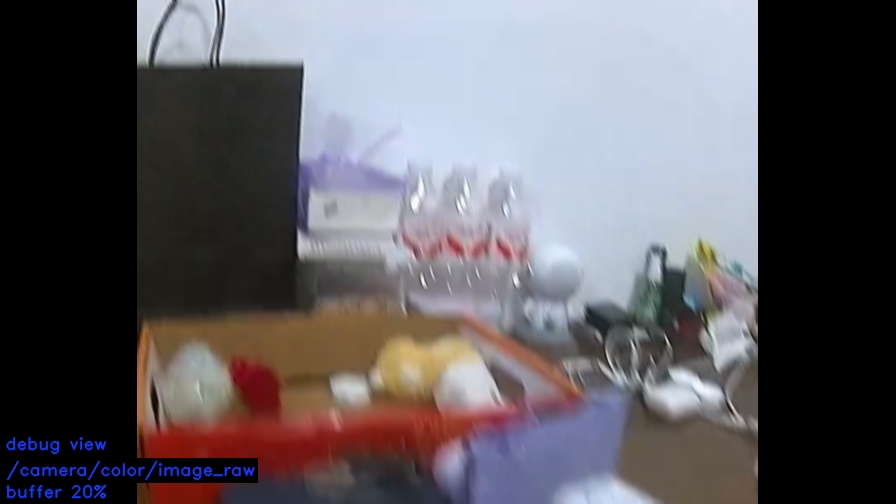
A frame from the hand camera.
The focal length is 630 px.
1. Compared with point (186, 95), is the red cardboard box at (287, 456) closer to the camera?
Yep
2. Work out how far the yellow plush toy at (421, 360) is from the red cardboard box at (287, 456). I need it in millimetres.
226 mm
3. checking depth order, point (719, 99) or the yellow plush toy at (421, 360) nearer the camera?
The yellow plush toy at (421, 360)
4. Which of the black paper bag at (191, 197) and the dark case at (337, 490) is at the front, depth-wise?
The dark case
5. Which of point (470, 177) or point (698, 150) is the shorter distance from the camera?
Point (470, 177)
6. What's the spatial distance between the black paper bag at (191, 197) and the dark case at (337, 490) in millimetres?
389 mm
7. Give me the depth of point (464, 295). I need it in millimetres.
813 mm
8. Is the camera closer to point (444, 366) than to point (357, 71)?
Yep
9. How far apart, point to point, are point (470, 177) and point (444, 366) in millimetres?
317 mm
